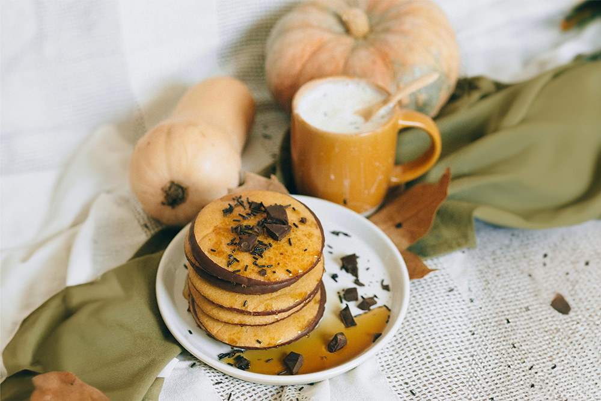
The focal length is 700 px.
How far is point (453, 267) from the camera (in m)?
0.609
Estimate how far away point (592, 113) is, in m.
0.699
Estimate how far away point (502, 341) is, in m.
0.553
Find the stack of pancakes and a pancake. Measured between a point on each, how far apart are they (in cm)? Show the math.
Stack of pancakes: at (255, 270), depth ~ 47.5 cm
Pancake: at (267, 244), depth ~ 49.1 cm
Offset across the image ~ 1.8 cm
Depth offset = 49.1 - 47.5 = 1.6 cm
Total distance = sqrt(offset across the image**2 + depth offset**2) = sqrt(1.8**2 + 1.6**2) = 2.4 cm
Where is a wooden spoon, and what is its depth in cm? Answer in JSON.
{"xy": [397, 95], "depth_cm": 60.6}
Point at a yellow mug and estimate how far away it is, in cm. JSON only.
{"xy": [351, 143], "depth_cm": 58.9}
